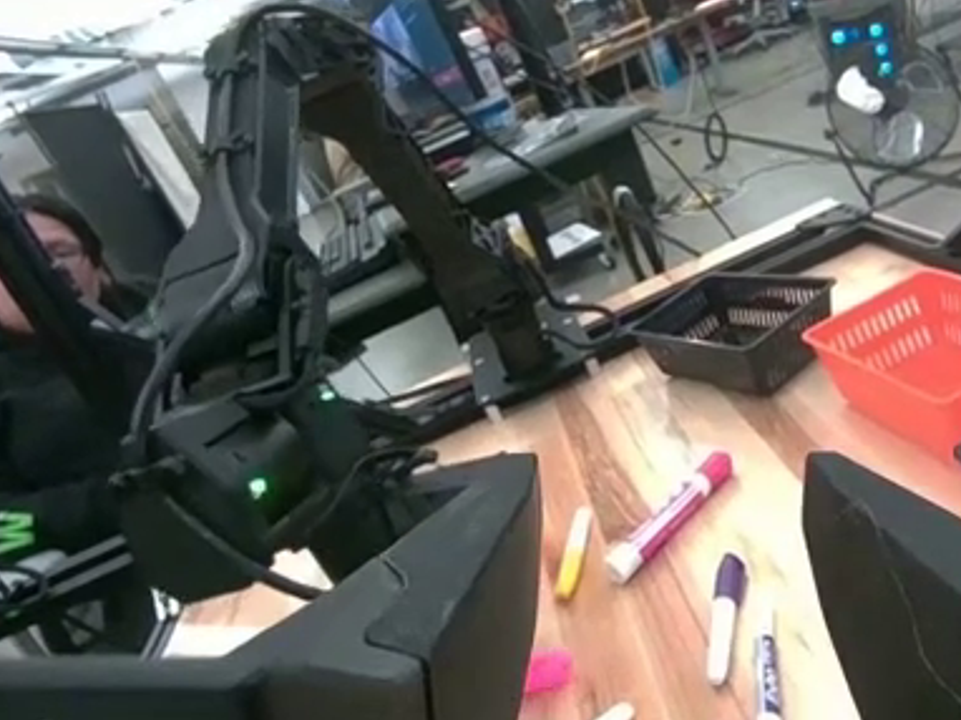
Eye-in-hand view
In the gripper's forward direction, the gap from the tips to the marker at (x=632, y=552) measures 13.1 in.
